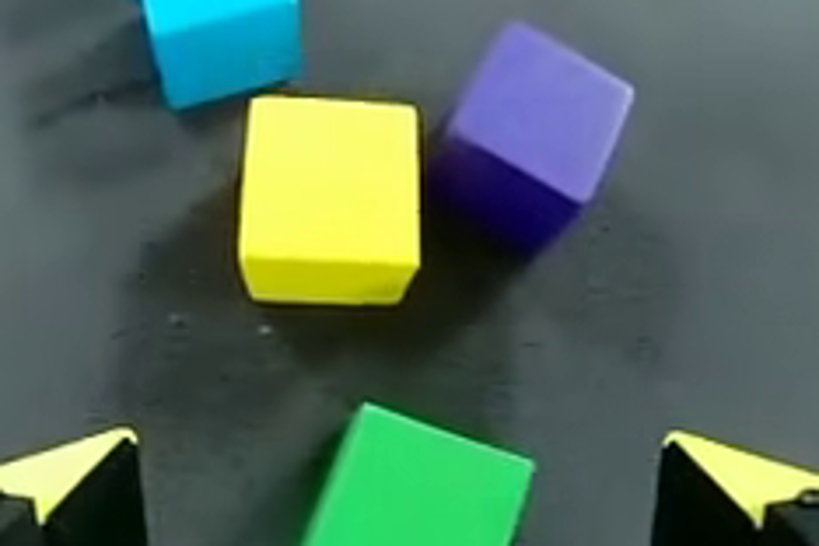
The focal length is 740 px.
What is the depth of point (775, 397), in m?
0.151
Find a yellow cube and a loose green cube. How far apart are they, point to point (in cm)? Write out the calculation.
Yellow cube: pixel (334, 197), depth ≈ 12.6 cm
Loose green cube: pixel (418, 519), depth ≈ 10.6 cm
Gap across the image ≈ 5.2 cm
Depth gap = 12.6 - 10.6 = 2.0 cm
Total distance = √(gap across the image² + depth gap²) = √(5.2² + 2.0²) = 5.6 cm
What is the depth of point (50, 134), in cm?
15.4
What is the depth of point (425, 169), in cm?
16.4
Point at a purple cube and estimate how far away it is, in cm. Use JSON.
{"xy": [537, 134], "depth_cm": 13.7}
